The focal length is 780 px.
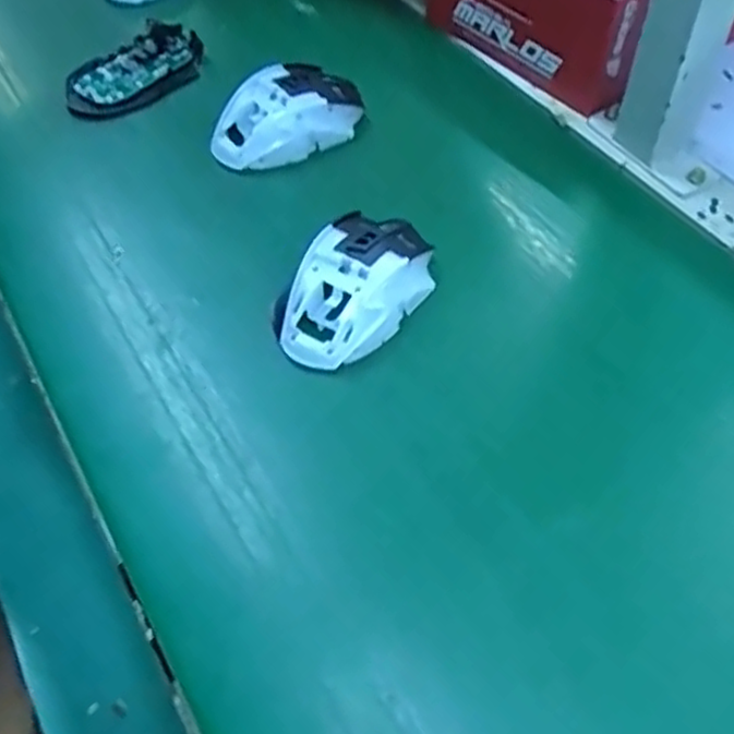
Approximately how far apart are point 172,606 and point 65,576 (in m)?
0.052

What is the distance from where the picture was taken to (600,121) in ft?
1.860

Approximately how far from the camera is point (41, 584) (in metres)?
0.359

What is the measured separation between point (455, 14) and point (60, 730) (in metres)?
0.558

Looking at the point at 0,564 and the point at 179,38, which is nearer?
the point at 0,564

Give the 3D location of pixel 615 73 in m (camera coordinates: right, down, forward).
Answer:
(0.173, -0.204, 0.545)

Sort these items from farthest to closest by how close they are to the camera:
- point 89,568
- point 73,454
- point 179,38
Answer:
point 179,38 > point 73,454 > point 89,568

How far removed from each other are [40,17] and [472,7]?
25.54 inches

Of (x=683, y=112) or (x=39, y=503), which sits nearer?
(x=39, y=503)

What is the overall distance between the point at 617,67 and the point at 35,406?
0.437 metres

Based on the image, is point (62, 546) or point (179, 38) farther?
point (179, 38)

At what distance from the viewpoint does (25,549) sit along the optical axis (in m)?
0.371

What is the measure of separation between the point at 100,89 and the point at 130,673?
1.369ft

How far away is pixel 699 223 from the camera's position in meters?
0.503

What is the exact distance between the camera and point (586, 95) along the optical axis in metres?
0.564

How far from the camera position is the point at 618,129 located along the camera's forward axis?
546mm

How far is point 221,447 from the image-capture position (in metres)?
0.400

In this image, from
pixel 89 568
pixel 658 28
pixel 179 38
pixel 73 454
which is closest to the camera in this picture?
pixel 89 568

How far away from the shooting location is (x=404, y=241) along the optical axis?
454mm

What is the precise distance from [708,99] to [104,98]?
17.61 inches

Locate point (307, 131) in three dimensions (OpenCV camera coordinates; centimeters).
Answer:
(-4.1, -15.9, 53.1)

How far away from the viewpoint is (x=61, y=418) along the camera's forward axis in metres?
0.417

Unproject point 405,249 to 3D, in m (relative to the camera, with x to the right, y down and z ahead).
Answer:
(0.022, -0.067, 0.447)
